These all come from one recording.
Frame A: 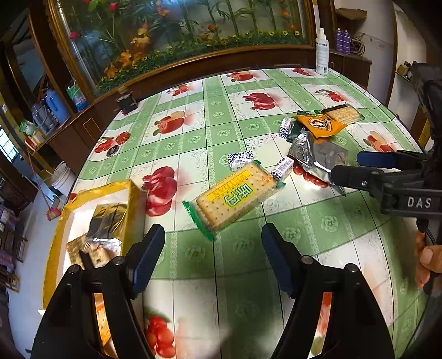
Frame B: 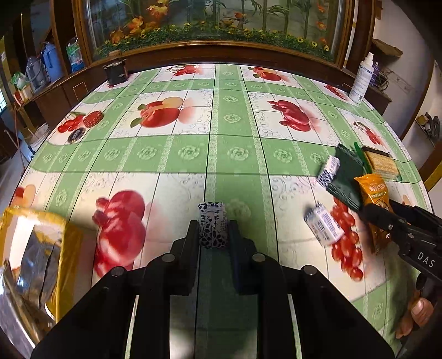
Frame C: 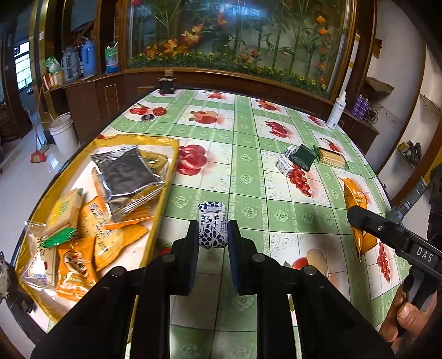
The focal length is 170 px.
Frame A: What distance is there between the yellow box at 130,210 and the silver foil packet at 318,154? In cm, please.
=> ~23.7 centimeters.
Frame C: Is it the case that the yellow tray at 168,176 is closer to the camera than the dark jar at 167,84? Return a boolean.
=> True
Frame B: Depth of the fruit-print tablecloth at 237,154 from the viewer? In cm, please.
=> ~17.9 centimeters.
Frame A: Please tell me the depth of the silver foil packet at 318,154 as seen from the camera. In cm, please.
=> ~18.2 centimeters.
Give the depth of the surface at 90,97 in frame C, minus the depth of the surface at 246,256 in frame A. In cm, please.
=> 87.9 centimeters.
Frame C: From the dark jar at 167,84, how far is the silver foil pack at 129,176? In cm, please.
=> ~50.0 centimeters.
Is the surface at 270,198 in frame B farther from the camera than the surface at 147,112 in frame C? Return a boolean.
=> False
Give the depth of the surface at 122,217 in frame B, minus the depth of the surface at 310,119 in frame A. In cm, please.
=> -9.1 centimeters.
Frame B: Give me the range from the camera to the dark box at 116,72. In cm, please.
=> ~30.8 centimeters.
